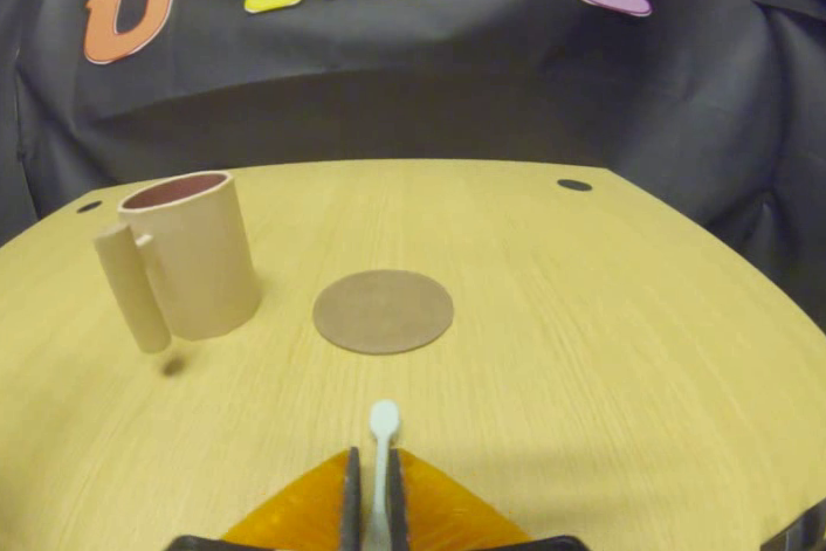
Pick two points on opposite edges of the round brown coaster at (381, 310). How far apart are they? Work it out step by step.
Actual span ≈ 9.3 cm
Edge pixels: (312, 312), (454, 312)
Apparent span = 454 − 312 = 142 px
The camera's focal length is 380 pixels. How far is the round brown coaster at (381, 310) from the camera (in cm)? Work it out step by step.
Distance = focal length × actual span ÷ apparent span = 380 × 9.3 ÷ 142 = 24.9 cm
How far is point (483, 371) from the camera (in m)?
0.196
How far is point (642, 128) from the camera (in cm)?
49.7
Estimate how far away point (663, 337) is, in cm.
20.5
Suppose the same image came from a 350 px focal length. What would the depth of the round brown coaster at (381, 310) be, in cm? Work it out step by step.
Distance = focal length × actual span ÷ apparent span = 350 × 9.3 ÷ 142 = 22.9 cm
